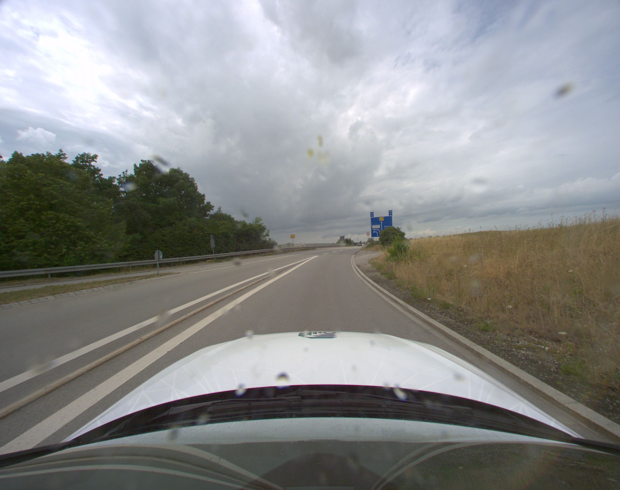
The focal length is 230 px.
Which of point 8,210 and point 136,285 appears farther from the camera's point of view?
point 8,210

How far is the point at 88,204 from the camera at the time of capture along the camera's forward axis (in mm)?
17467

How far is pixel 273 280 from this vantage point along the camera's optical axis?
33.4 feet

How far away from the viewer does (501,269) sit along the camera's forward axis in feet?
19.3

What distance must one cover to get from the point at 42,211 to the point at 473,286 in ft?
78.8

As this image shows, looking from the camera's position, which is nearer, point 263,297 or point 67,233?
point 263,297

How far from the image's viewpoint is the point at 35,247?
1397cm

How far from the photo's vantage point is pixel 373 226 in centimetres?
4057

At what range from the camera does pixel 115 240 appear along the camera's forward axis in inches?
721

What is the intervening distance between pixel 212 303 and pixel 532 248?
29.5 feet

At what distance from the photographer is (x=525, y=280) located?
5.20 m

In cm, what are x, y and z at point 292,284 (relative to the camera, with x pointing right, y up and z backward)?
(-88, -159, -920)

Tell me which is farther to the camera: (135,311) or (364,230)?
(364,230)

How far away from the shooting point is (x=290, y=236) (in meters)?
42.4

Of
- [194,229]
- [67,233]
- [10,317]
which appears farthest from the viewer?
[194,229]

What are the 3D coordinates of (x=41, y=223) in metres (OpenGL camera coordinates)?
(-17.28, 1.23, -14.72)

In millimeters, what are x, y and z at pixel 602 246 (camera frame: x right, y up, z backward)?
(6199, -55, -4986)

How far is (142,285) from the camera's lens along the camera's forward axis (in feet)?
31.4

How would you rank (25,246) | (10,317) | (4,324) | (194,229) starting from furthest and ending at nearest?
(194,229), (25,246), (10,317), (4,324)

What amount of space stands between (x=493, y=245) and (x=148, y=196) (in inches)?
1375

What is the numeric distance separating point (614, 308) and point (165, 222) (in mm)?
33530

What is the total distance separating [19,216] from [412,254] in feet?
75.7

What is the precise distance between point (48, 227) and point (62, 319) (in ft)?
49.2
